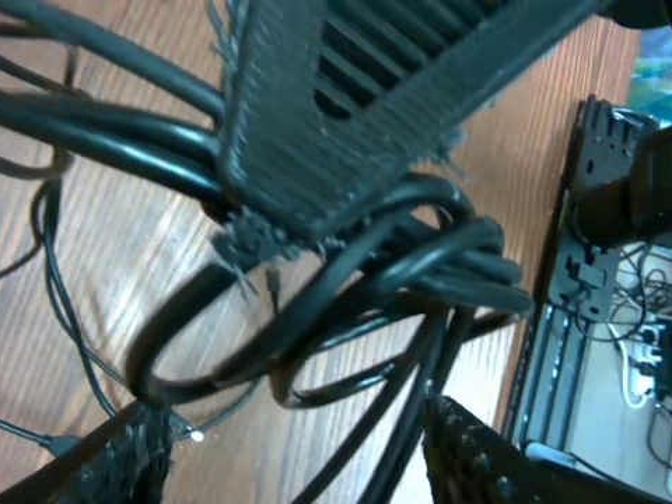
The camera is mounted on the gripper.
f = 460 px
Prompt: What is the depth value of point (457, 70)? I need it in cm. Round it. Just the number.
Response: 7

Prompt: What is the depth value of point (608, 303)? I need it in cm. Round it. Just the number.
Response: 46

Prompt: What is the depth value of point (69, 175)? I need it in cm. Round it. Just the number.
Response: 38

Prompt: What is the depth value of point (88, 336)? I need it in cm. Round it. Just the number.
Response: 36

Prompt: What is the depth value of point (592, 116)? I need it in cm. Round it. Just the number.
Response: 52

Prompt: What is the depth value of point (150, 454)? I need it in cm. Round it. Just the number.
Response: 8

